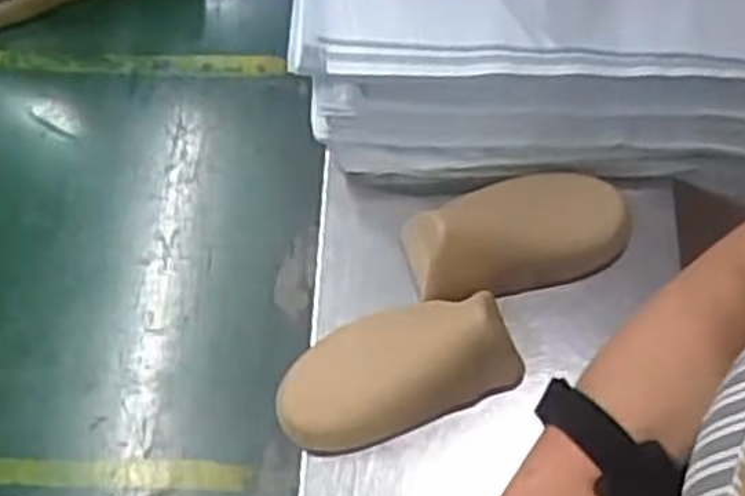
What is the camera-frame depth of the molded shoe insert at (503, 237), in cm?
65.2
